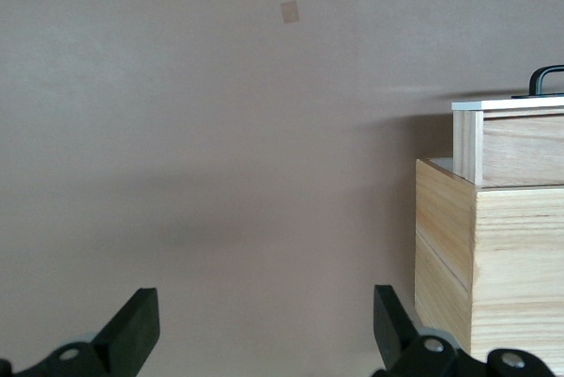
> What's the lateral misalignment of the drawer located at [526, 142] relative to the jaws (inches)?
10.1in right
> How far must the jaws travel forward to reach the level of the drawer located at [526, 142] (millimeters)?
About 219mm
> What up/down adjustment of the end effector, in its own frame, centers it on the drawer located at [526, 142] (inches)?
2.2in up
